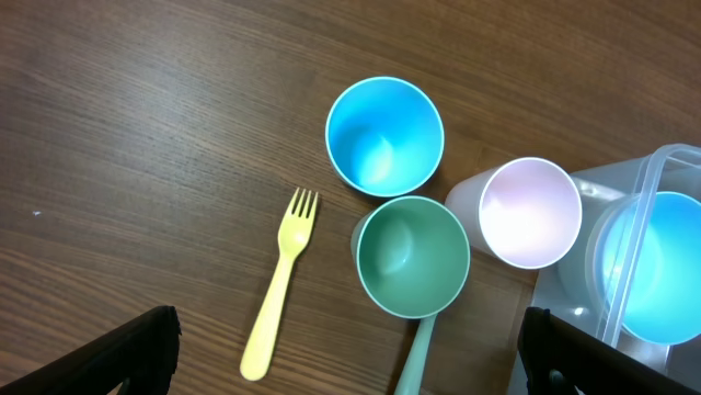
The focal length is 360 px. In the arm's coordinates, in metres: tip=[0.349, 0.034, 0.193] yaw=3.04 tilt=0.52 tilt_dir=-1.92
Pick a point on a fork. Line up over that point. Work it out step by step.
Fork: at (298, 219)
Where the gripper would land: (314, 248)
Offset right in the picture ~ -0.013 m
Offset up in the picture ~ 0.024 m
Picture right, in the arm's axes = (cos(yaw), sin(yaw)) = (cos(3.04), sin(3.04)) = (-0.995, 0.101)
Picture up, in the arm's axes = (-sin(yaw), cos(yaw)) = (-0.101, -0.995)
Move = offset right * picture right + offset up * picture up = -0.013 * (-0.995, 0.101) + 0.024 * (-0.101, -0.995) = (0.011, -0.025) m
Target = tip + move = (0.349, 0.034) + (0.011, -0.025) = (0.360, 0.009) m
Distance to move = sqrt(0.011**2 + (-0.025)**2) = 0.027 m
Already lined up (within 0.02 m)? 0.027 >= 0.02, so no
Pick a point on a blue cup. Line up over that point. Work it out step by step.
Blue cup: at (386, 137)
Where the gripper would land: (314, 248)
Offset right in the picture ~ 0.059 m
Offset up in the picture ~ 0.095 m
Picture right, in the arm's axes = (cos(yaw), sin(yaw)) = (cos(3.04), sin(3.04)) = (-0.995, 0.101)
Picture up, in the arm's axes = (-sin(yaw), cos(yaw)) = (-0.101, -0.995)
Move = offset right * picture right + offset up * picture up = 0.059 * (-0.995, 0.101) + 0.095 * (-0.101, -0.995) = (-0.068, -0.089) m
Target = tip + move = (0.349, 0.034) + (-0.068, -0.089) = (0.281, -0.055) m
Distance to move = sqrt((-0.068)**2 + (-0.089)**2) = 0.112 m
Already lined up (within 0.02 m)? 0.112 >= 0.02, so no
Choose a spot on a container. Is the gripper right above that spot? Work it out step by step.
Container: at (621, 182)
Where the gripper would land: (314, 248)
Offset right in the picture ~ 0.225 m
Offset up in the picture ~ 0.055 m
Picture right, in the arm's axes = (cos(yaw), sin(yaw)) = (cos(3.04), sin(3.04)) = (-0.995, 0.101)
Picture up, in the arm's axes = (-sin(yaw), cos(yaw)) = (-0.101, -0.995)
Move = offset right * picture right + offset up * picture up = 0.225 * (-0.995, 0.101) + 0.055 * (-0.101, -0.995) = (-0.229, -0.032) m
Target = tip + move = (0.349, 0.034) + (-0.229, -0.032) = (0.120, 0.002) m
Distance to move = sqrt((-0.229)**2 + (-0.032)**2) = 0.231 m
Lined up (within 0.02 m)? 0.231 >= 0.02, so no
